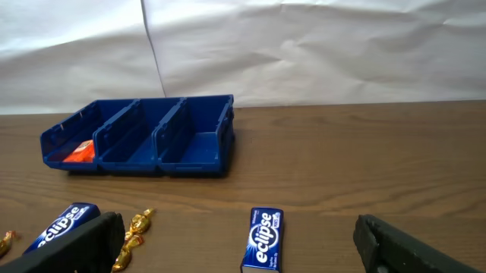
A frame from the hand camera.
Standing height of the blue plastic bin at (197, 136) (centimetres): 8.3
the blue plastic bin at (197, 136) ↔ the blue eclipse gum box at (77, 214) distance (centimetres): 24.8
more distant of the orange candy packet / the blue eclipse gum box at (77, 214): orange candy packet
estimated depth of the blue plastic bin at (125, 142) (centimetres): 44.9
